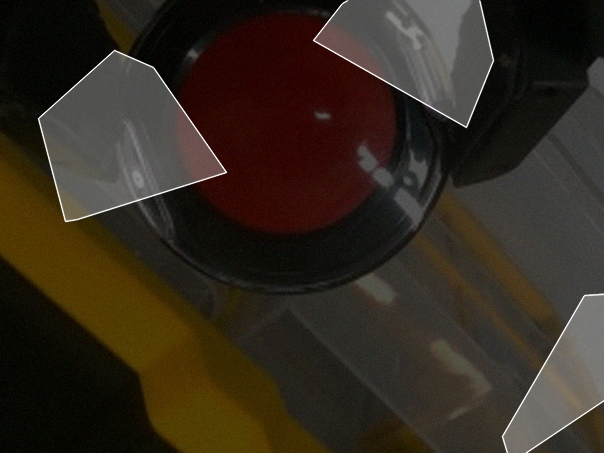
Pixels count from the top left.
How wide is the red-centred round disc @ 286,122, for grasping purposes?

approx. 3.4cm

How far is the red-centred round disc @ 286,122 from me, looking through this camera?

approx. 8.4cm

